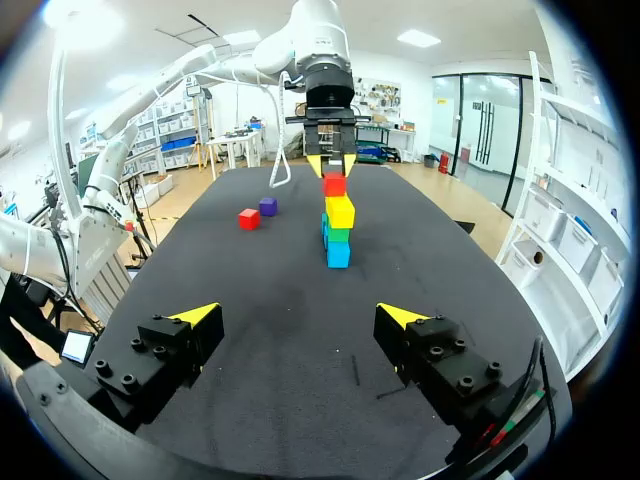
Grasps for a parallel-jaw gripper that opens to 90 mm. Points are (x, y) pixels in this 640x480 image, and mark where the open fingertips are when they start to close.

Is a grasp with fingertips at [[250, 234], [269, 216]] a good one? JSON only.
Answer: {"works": false, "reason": "slips"}

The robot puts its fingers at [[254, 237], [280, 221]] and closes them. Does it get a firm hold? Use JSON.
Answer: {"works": false, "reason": "misses"}

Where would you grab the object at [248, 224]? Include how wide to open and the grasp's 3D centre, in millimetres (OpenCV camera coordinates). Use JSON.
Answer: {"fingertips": [[236, 230], [264, 216]], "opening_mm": 71, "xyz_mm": [-110, -20, 413]}

